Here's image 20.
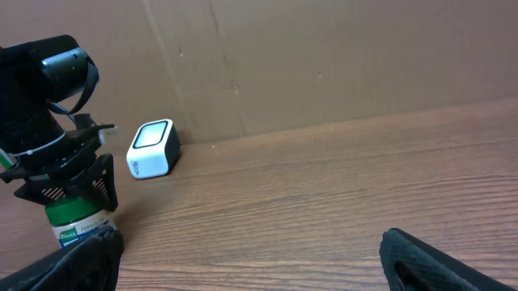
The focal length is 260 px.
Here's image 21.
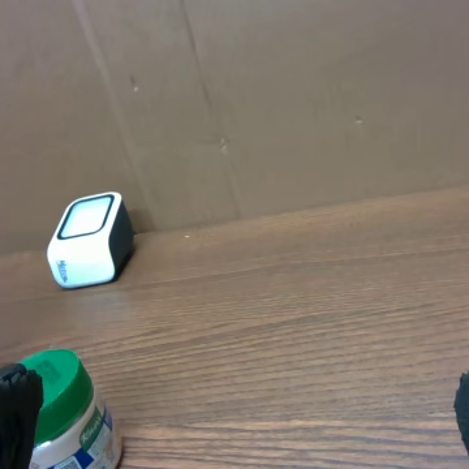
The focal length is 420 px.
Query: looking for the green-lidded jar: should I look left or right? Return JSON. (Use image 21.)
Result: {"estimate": "left"}
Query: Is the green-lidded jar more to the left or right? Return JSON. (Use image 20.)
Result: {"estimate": "left"}
